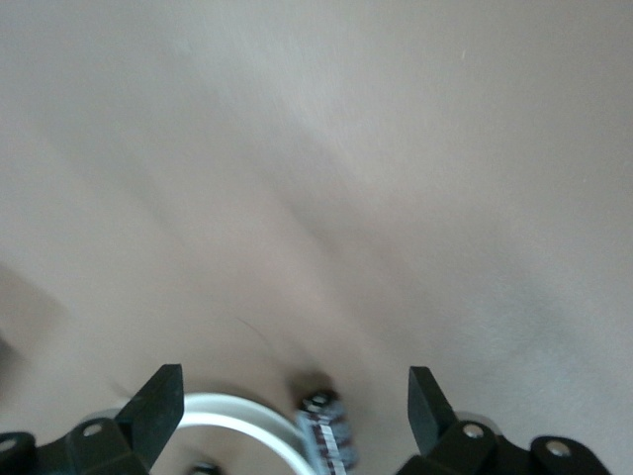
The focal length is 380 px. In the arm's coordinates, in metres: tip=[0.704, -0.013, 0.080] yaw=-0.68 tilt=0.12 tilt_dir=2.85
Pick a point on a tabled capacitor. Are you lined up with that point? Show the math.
Tabled capacitor: at (321, 421)
Going straight down, the gripper lands at: (318, 320)
Offset right in the image ≈ 0.004 m
Offset up in the image ≈ -0.054 m
Image right, in the arm's axes = (cos(yaw), sin(yaw)) = (cos(-0.68), sin(-0.68)) = (0.778, -0.629)
Image up, in the arm's axes = (-sin(yaw), cos(yaw)) = (0.629, 0.778)
Move = offset right × image right + offset up × image up = 0.004 × (0.778, -0.629) + (-0.054) × (0.629, 0.778) = (-0.031, -0.045) m
Goal = tip + move = (0.704, -0.013) + (-0.031, -0.045) = (0.673, -0.058) m
Length of the move = √((-0.031)² + (-0.045)²) = 0.055 m
Lined up (within 0.02 m)? 0.055 ≥ 0.02, so no
